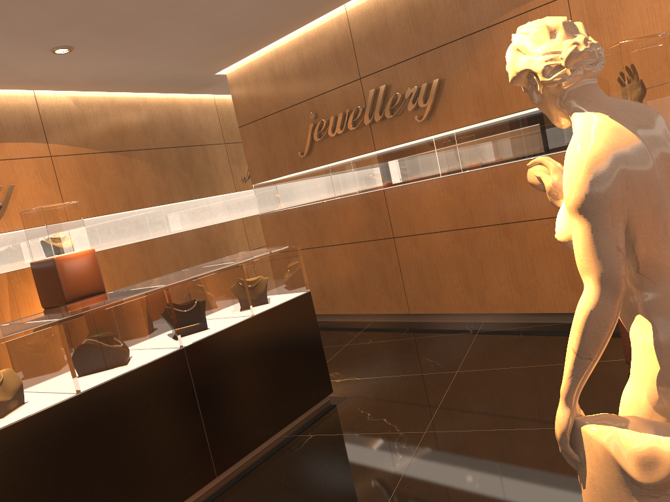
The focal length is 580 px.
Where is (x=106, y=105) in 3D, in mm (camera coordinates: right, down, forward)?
(-2818, -1794, 7149)

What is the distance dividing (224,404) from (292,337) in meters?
0.77

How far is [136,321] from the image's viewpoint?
3088 mm

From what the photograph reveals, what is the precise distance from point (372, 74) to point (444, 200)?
4.84ft

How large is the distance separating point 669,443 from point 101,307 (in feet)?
8.37

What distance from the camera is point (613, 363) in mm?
3928

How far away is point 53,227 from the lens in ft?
18.4

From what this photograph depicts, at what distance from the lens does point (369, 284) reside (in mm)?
6462

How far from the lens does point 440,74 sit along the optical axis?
5270mm

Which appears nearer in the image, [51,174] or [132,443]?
[132,443]

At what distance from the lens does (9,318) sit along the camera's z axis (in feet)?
19.4

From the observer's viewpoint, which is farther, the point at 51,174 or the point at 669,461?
the point at 51,174

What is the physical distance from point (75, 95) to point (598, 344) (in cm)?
695

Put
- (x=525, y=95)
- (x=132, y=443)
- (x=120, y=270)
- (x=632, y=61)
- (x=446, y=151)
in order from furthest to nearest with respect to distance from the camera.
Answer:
1. (x=120, y=270)
2. (x=446, y=151)
3. (x=525, y=95)
4. (x=632, y=61)
5. (x=132, y=443)

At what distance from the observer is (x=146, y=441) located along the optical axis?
3043 mm

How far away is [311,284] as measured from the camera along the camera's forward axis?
23.4 ft

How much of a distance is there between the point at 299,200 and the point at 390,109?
5.81ft

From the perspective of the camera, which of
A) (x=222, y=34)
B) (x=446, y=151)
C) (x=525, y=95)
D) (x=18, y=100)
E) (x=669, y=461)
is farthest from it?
(x=18, y=100)

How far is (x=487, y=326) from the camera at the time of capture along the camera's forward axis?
5.44 metres

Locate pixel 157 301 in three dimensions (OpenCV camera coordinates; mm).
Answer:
(-983, 277, 3212)

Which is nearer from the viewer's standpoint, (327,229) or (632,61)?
(632,61)

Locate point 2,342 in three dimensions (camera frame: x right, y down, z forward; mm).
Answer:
(-1447, 401, 2529)

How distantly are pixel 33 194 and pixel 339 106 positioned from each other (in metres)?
3.44
